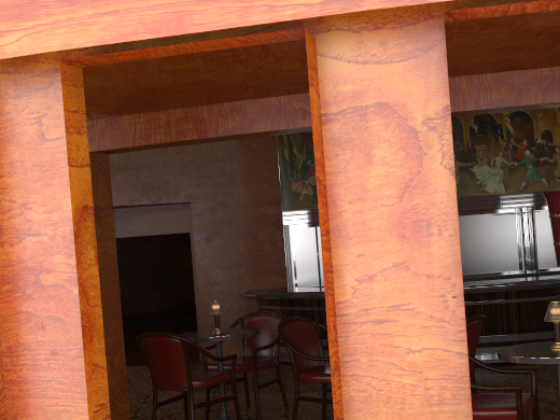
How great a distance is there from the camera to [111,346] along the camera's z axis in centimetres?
626

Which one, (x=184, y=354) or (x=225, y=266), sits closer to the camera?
(x=184, y=354)

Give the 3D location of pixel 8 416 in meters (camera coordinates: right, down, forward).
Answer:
(-0.99, 0.75, 3.45)

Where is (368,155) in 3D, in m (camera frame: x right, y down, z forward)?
(0.29, -0.18, 3.11)

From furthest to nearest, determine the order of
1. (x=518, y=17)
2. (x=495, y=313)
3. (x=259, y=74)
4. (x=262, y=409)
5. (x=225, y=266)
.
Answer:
(x=225, y=266) → (x=495, y=313) → (x=262, y=409) → (x=259, y=74) → (x=518, y=17)

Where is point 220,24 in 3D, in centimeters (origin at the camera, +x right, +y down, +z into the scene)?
(-19, -58, 301)

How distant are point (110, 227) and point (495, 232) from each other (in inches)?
386

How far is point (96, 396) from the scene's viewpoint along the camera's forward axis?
324 cm

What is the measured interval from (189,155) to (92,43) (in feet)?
37.4

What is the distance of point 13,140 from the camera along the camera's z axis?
11.3 ft

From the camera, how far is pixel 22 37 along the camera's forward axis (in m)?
3.18

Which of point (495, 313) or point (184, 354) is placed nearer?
point (184, 354)

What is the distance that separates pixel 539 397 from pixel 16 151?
5.24 m

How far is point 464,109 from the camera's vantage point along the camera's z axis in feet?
18.0

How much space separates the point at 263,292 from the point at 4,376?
1041 centimetres

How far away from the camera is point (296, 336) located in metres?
6.92

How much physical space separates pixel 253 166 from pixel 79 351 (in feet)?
37.0

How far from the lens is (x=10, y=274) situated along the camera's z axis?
11.3 ft

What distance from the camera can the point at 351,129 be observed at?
312 cm

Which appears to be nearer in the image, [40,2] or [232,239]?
[40,2]

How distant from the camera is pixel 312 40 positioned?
3.11 m

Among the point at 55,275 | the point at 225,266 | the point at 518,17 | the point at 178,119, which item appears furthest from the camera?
the point at 225,266

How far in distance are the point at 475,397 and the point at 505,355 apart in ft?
1.56
